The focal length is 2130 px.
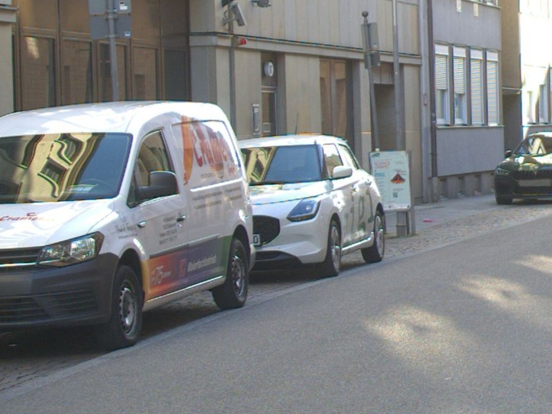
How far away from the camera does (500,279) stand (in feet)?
66.4

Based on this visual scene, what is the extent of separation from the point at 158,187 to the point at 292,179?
6.28 meters

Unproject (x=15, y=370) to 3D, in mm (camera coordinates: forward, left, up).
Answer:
(14765, 1785, -1114)

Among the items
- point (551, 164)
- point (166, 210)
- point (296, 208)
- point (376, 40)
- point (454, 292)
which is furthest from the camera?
point (551, 164)

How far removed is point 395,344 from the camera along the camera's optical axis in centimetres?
1473

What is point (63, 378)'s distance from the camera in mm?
14023

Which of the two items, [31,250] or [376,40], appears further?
[376,40]

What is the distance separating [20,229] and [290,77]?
1813 cm

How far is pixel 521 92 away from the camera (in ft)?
159

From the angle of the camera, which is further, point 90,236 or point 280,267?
point 280,267

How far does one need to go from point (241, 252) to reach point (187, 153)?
54.5 inches

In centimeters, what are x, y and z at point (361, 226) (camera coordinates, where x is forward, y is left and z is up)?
(2222, -89, -20)

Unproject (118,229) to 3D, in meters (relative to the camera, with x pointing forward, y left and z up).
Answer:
(15.17, 1.11, -0.16)

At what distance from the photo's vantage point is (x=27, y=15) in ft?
76.4

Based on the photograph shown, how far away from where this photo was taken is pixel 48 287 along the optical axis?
14.8 meters

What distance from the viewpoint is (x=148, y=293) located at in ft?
51.0

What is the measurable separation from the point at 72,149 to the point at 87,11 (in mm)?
7686

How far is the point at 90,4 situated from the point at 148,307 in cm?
1119

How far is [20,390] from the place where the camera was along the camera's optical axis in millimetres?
13495

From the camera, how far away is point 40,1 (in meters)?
24.8

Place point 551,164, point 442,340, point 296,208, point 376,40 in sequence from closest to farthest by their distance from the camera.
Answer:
1. point 442,340
2. point 296,208
3. point 376,40
4. point 551,164

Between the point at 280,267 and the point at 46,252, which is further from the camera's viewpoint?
the point at 280,267

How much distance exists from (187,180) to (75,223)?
3.88ft
